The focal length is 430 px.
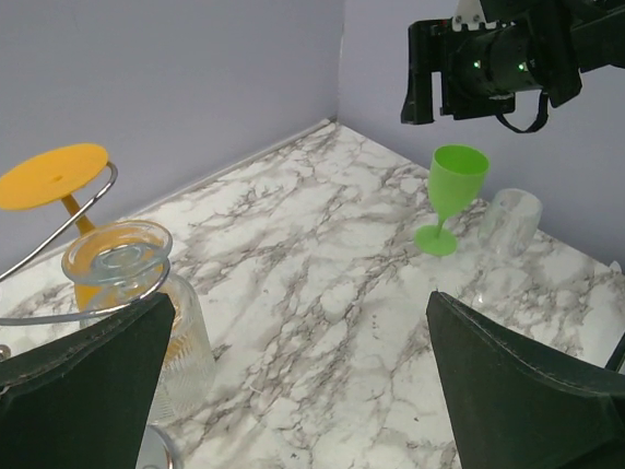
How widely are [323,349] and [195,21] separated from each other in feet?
1.77

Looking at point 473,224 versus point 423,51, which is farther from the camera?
point 473,224

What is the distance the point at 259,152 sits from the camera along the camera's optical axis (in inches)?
36.51

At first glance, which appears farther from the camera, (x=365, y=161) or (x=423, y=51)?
(x=365, y=161)

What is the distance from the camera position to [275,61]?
0.84m

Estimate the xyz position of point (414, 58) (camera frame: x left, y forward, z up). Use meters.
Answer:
(-0.106, 0.444, 0.181)

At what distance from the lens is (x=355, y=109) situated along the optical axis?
102.6 cm

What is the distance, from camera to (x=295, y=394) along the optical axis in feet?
1.75

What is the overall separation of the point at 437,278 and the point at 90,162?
53.7 cm

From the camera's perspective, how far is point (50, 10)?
0.54 m

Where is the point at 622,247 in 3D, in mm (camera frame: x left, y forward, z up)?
(-538, 726, -23)

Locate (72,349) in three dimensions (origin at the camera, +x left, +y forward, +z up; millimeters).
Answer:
(53, 94, -26)

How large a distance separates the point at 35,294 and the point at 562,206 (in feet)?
2.92

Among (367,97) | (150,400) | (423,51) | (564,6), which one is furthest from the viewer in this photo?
(367,97)

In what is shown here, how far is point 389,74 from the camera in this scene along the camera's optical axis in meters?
0.91

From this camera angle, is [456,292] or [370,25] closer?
[456,292]

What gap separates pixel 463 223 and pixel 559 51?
18.69 inches

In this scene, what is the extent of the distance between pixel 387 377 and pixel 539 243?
40.0cm

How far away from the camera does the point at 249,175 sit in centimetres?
86.6

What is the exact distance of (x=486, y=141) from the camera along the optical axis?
2.687 ft

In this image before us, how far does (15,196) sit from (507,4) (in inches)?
14.97

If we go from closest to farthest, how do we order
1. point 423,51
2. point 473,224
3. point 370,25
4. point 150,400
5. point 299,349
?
1. point 150,400
2. point 423,51
3. point 299,349
4. point 473,224
5. point 370,25

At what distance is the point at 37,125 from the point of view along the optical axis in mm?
594
